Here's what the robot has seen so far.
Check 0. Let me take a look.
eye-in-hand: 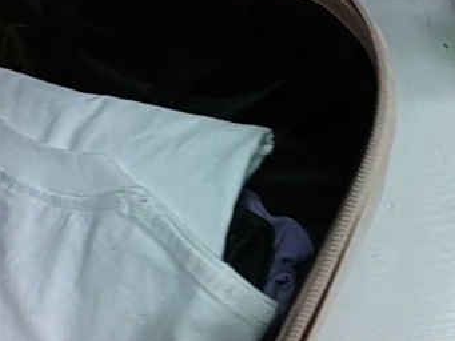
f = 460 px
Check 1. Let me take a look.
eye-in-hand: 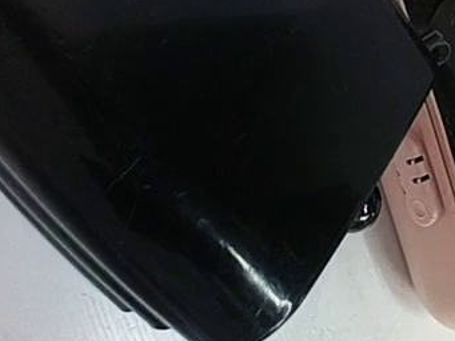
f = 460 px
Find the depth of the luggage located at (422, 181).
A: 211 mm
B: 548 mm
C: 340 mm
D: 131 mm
C
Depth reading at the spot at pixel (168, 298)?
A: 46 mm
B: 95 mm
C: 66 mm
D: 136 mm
D
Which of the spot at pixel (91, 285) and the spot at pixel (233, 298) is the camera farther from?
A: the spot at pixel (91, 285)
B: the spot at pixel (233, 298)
A
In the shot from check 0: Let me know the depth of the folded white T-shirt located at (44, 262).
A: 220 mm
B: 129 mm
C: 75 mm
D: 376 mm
A
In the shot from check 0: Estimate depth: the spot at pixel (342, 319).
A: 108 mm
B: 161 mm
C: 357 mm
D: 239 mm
D
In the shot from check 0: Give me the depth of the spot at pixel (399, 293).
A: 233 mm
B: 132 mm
A
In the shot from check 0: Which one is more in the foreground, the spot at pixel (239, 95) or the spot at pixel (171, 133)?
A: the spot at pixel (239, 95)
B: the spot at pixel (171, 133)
B
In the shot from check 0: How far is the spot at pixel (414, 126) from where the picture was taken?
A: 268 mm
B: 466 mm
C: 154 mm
A
